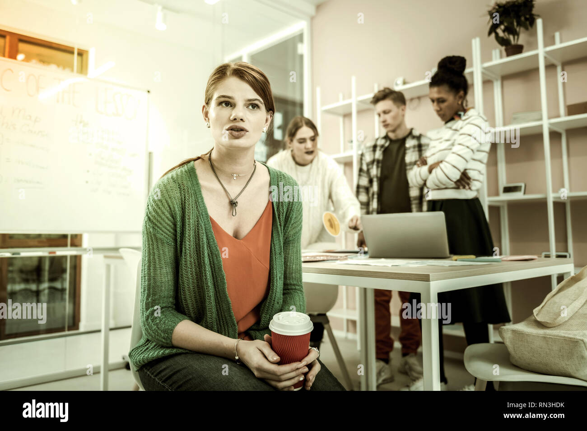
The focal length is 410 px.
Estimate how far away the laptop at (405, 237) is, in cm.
136.9
